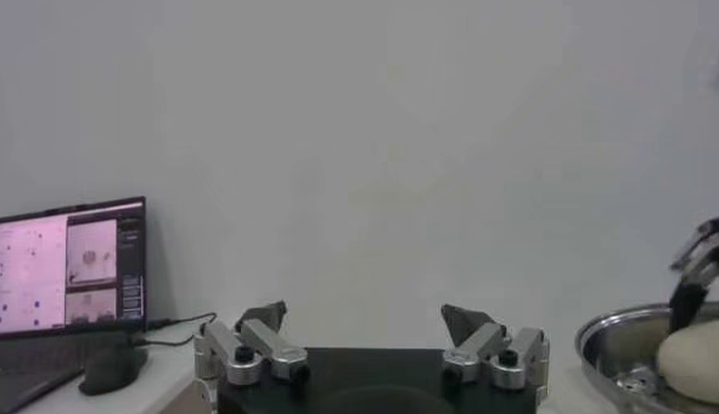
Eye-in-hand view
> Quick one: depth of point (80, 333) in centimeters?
71.4
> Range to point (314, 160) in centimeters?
71.3
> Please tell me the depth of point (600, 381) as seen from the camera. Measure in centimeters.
36.1
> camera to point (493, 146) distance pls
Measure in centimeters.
66.9
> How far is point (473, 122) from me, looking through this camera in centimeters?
67.2
